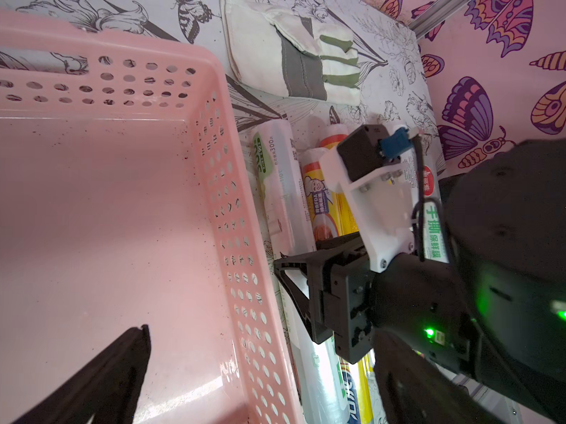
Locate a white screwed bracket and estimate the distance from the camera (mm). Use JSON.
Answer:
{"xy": [374, 205], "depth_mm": 171}

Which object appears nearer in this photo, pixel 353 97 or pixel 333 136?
pixel 333 136

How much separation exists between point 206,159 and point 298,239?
119 mm

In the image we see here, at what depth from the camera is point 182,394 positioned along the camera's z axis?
0.202 m

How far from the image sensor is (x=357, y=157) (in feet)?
0.546

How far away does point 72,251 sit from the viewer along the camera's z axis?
17.3 cm

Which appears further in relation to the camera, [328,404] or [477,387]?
[477,387]

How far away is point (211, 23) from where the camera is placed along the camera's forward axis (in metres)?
0.282

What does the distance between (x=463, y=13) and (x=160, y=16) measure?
2.253ft

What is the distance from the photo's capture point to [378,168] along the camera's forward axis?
0.166 m

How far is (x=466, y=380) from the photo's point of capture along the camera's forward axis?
1.111 ft

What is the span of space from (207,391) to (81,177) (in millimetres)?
208

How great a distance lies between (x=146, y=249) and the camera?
0.666ft

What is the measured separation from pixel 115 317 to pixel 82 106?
0.537 feet

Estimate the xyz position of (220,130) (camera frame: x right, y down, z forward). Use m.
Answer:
(-0.054, -0.065, 0.197)

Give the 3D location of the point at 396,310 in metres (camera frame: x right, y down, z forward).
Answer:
(0.070, 0.058, 0.158)

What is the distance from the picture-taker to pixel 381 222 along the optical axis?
0.170 m

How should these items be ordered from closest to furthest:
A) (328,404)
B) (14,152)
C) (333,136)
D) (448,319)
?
(448,319), (14,152), (328,404), (333,136)
